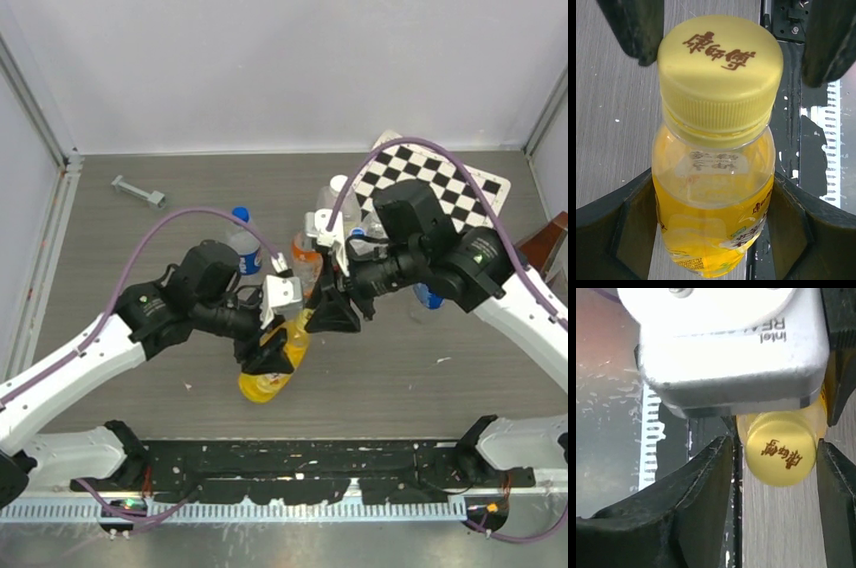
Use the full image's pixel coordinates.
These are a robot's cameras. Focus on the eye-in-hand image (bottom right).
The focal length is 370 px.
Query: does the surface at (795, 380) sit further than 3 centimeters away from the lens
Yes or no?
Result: yes
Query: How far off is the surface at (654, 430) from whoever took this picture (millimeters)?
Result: It's 499 millimeters away.
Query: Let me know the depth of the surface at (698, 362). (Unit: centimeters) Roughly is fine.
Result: Close to 8 centimeters.
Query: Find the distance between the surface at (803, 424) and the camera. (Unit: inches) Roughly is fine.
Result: Approximately 6 inches.
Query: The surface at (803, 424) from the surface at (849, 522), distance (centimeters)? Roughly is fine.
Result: My estimate is 8 centimeters.
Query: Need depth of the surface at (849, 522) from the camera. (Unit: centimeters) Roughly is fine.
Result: The depth is 7 centimeters.
